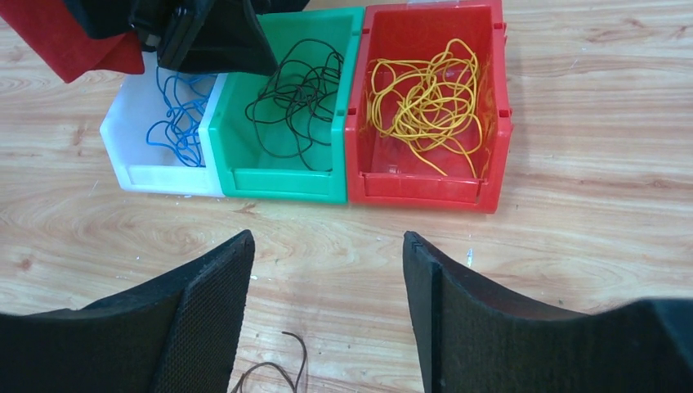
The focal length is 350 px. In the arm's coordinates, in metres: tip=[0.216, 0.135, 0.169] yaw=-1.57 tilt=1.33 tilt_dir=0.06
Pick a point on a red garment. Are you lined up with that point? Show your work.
Red garment: pixel (73, 53)
Spot straight below the gripper: (376, 302)
Error right in the image ≈ -0.236 m
Error up in the image ≈ 0.188 m
Image right, in the arm's axes = (cos(yaw), sin(yaw)) = (cos(-1.57), sin(-1.57)) = (0.001, -1.000)
Image up, in the arm's axes = (-sin(yaw), cos(yaw)) = (1.000, 0.001)
Move = error right · image right + error up · image up = -0.236 · (0.001, -1.000) + 0.188 · (1.000, 0.001) = (0.188, 0.236) m
Target = tip + move = (0.216, 0.135) + (0.188, 0.236) = (0.404, 0.371) m
Distance to move = √(0.188² + 0.236²) = 0.302 m
Lined up (within 0.02 m)? 0.302 ≥ 0.02, so no
